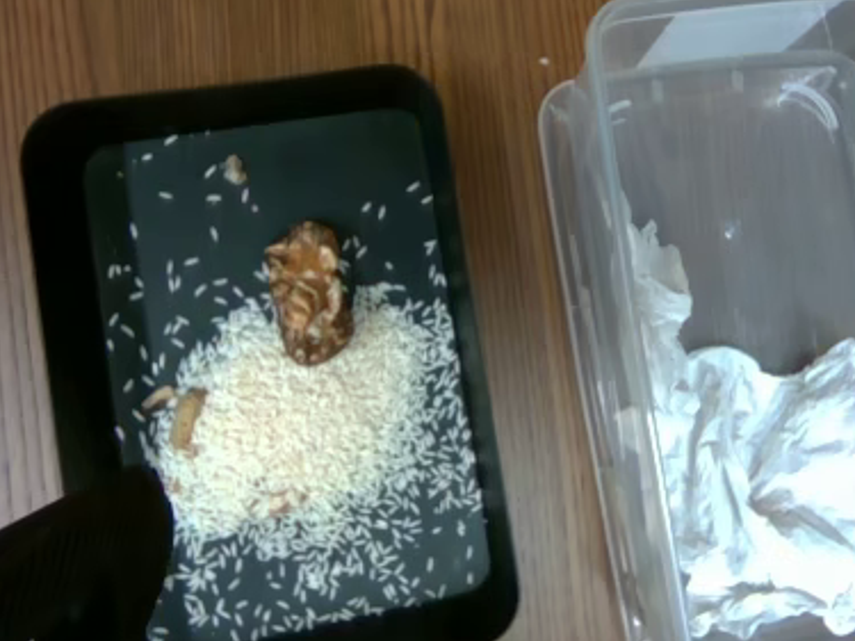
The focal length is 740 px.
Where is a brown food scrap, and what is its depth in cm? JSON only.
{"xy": [304, 256], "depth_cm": 35.5}
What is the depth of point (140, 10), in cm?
37.3
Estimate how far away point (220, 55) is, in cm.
37.7
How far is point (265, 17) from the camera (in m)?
0.38
